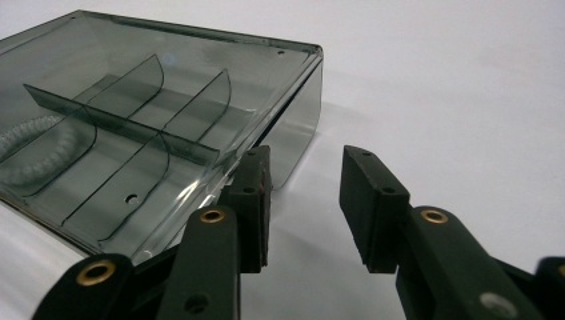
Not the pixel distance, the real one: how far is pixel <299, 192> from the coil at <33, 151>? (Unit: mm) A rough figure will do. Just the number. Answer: 140
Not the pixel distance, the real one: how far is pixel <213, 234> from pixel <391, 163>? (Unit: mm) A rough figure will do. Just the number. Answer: 115
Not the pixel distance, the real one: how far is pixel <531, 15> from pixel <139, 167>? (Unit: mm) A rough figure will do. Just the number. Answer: 334
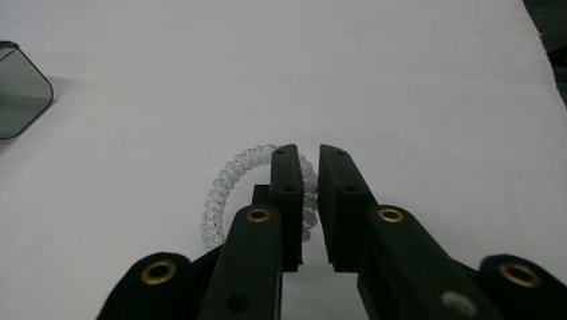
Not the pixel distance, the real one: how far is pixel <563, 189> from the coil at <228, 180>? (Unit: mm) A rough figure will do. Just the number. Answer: 156
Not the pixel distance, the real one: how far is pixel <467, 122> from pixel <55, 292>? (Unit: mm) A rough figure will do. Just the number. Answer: 236
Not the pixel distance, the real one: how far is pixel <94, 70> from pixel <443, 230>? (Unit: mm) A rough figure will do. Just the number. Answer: 303
